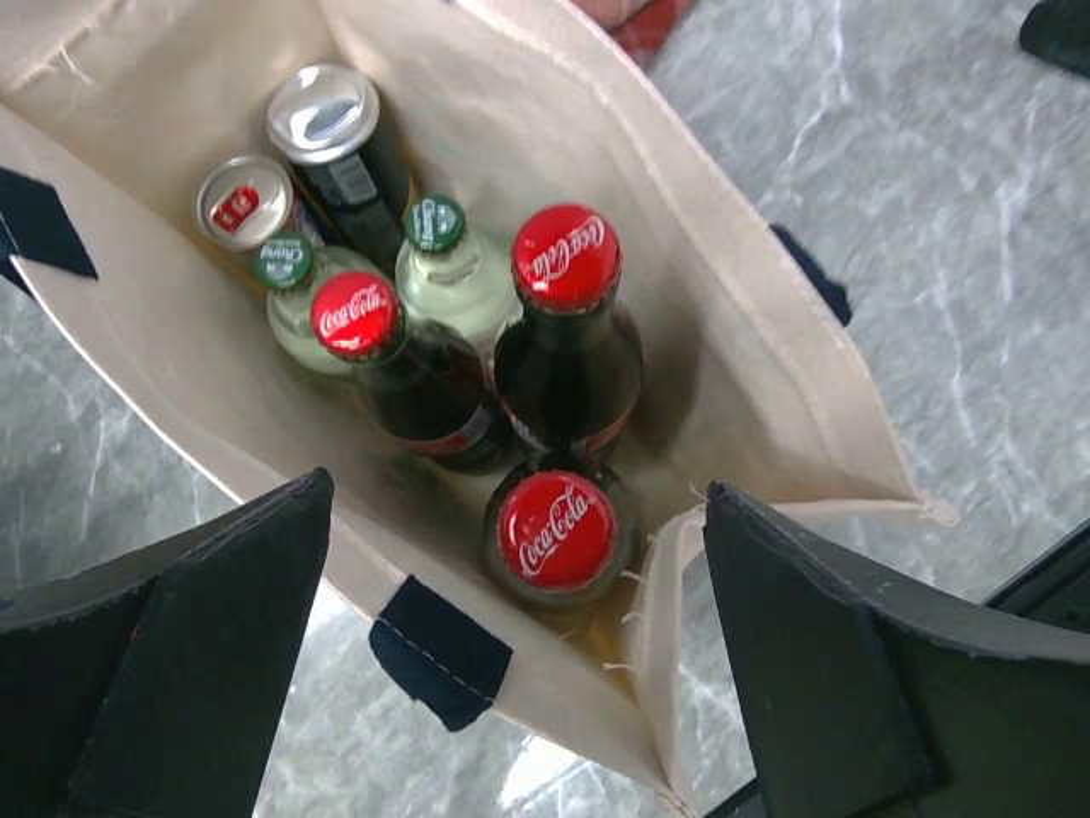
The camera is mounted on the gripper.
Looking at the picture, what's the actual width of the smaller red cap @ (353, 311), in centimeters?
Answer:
2.7 cm
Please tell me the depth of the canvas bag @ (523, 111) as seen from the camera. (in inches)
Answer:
10.6 in
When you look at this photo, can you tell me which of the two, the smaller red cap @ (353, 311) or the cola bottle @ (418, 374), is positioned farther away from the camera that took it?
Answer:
The cola bottle
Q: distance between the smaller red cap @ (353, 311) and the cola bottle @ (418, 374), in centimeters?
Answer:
5.2 cm
